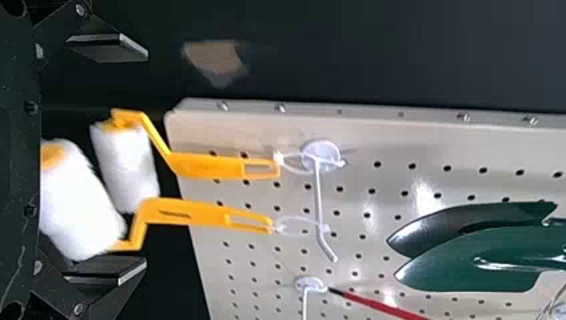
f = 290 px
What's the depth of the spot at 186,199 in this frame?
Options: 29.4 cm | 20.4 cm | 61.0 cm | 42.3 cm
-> 29.4 cm
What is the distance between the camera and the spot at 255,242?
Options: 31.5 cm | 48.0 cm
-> 31.5 cm
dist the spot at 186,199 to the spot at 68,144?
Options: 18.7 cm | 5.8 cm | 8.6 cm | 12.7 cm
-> 12.7 cm
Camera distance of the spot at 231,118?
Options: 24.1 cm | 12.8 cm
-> 24.1 cm
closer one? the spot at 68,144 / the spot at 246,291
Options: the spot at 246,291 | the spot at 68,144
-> the spot at 68,144
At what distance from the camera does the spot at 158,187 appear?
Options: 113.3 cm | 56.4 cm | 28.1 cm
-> 28.1 cm
